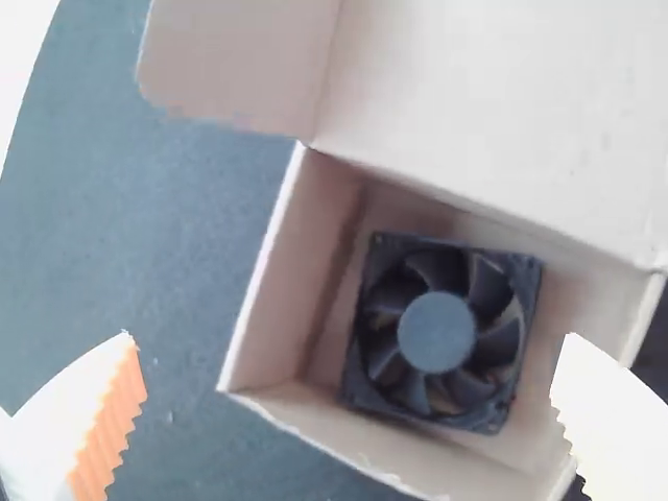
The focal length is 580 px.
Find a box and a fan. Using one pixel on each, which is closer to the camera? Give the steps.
Box: pixel (277, 303), depth ≈ 29.4 cm
Fan: pixel (437, 335), depth ≈ 26.6 cm
Compare the depths: 26.6 < 29.4
Closer: fan
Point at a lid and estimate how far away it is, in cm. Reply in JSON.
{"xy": [502, 114], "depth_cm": 22.0}
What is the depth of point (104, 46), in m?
0.454
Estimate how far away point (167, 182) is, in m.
0.408
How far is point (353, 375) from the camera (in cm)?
30.2
